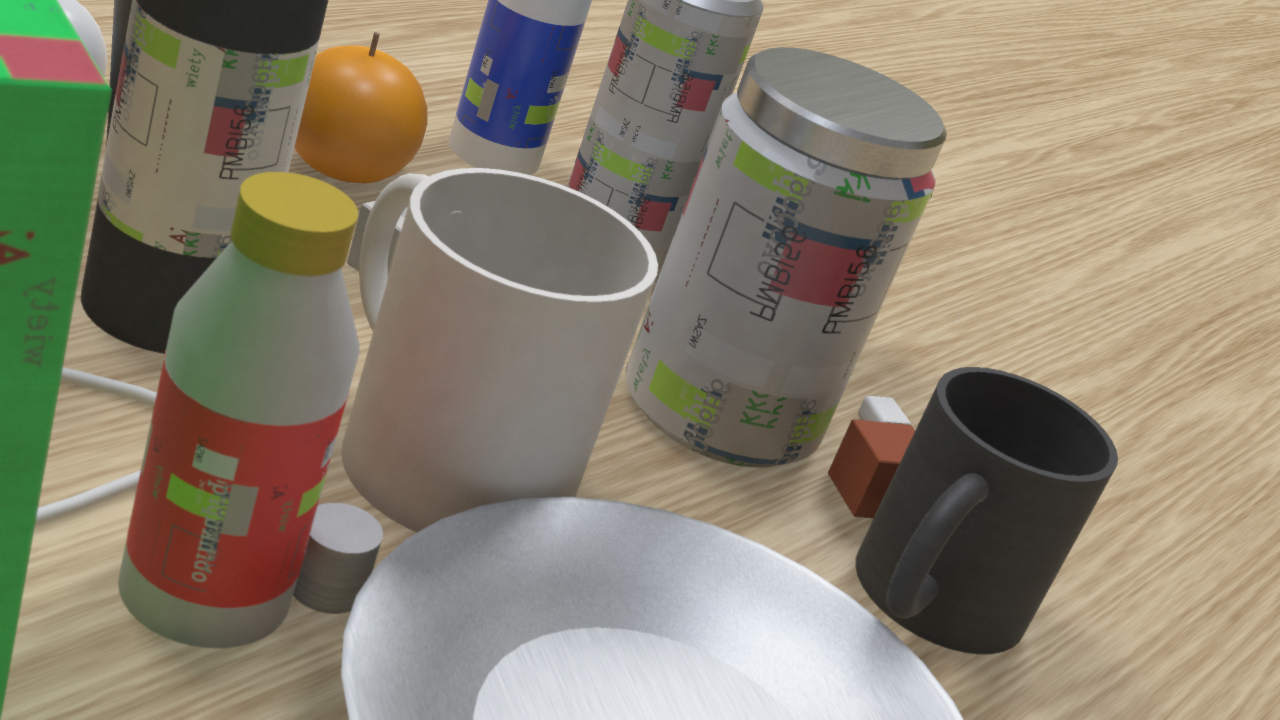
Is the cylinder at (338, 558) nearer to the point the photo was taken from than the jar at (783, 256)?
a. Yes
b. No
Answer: a. Yes
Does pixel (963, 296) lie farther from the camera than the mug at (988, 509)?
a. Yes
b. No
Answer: a. Yes
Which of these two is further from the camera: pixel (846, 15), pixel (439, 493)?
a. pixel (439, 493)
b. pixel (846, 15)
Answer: b. pixel (846, 15)
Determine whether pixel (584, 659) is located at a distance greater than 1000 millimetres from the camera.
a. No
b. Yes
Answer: a. No
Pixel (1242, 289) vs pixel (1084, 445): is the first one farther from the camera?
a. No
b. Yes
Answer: b. Yes
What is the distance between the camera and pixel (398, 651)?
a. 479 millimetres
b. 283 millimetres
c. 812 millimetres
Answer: a. 479 millimetres
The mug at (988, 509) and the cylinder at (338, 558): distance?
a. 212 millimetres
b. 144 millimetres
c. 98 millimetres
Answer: a. 212 millimetres
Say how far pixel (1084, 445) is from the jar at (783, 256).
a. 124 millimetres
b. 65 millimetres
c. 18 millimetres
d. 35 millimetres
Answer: a. 124 millimetres
